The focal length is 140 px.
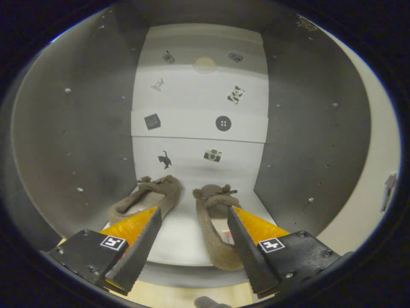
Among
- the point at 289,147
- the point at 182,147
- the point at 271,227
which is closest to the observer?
the point at 271,227

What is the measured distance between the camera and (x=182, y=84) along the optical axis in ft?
0.947

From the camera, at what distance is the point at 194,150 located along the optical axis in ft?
1.104

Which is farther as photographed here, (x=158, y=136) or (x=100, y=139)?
(x=158, y=136)

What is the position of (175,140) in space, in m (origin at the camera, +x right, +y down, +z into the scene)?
(-0.070, -0.037, 0.326)

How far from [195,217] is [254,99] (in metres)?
0.345

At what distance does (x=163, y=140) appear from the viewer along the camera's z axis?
32.3cm

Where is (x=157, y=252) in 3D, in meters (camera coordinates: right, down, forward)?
(-0.070, 0.176, 0.148)

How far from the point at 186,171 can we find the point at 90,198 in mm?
241

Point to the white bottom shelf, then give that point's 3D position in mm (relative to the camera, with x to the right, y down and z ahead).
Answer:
(178, 239), at (-41, 167, 186)

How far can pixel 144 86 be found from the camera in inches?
10.96

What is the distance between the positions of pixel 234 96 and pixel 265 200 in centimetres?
30.3

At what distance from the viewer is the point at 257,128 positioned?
33.2 cm

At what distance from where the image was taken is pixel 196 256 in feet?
0.498

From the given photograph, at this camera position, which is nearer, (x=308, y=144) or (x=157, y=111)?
(x=308, y=144)

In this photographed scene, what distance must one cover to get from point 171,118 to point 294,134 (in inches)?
10.73

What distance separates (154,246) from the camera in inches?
6.29

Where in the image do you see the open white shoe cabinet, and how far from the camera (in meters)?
(302, 141), 0.196 meters

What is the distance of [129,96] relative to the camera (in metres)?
0.265
